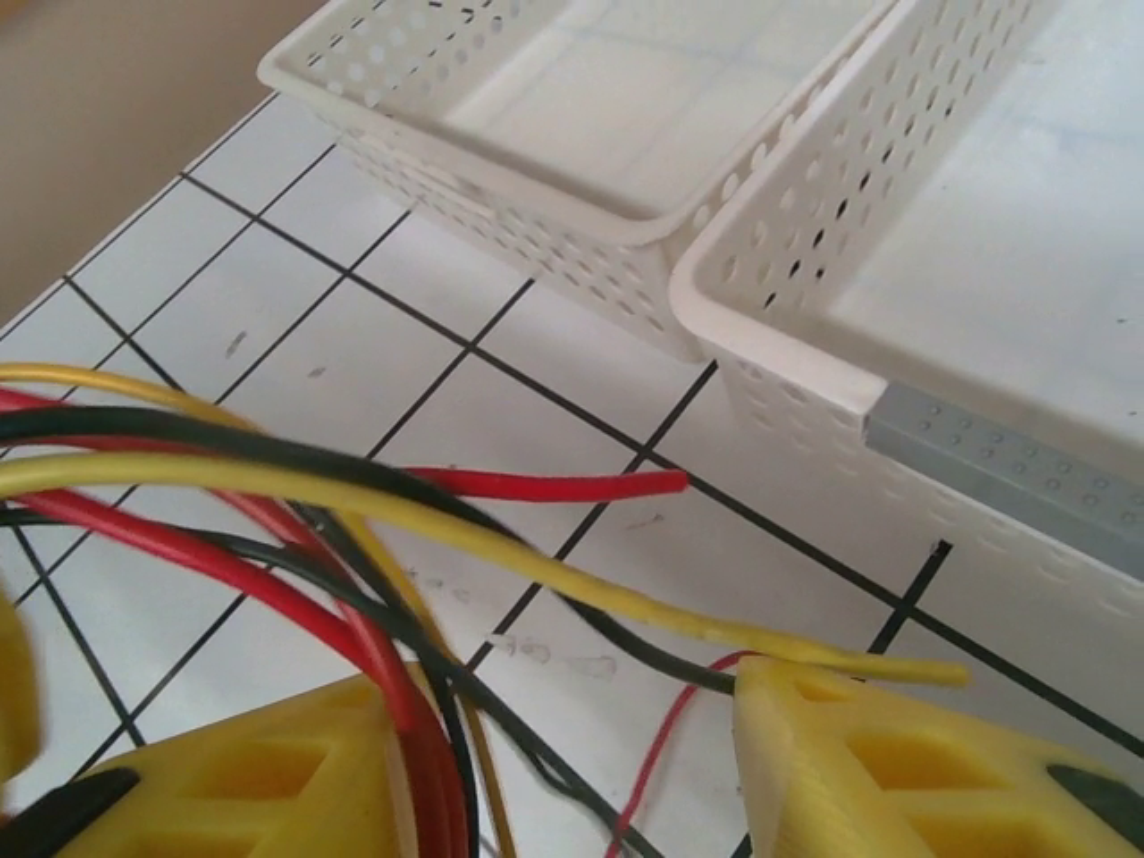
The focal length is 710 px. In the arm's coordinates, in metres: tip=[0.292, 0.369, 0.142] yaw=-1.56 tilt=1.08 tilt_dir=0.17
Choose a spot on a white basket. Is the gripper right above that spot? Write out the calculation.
White basket: at (935, 245)
Where the gripper would land: (720, 805)
Gap right in the image ≈ 0.106 m
Gap up in the image ≈ 0.182 m
Image right, in the arm's axes = (cos(yaw), sin(yaw)) = (cos(-1.56), sin(-1.56)) = (0.011, -1.000)
Image up, in the arm's axes = (-sin(yaw), cos(yaw)) = (1.000, 0.011)
Move = gap right × image right + gap up × image up = 0.106 × (0.011, -1.000) + 0.182 × (1.000, 0.011) = (0.183, -0.104) m
New position = tip + move = (0.292, 0.369) + (0.183, -0.104) = (0.475, 0.265) m
Distance to move = √(0.183² + (-0.104)²) = 0.210 m
Lined up (within 0.02 m)? 0.210 ≥ 0.02, so no
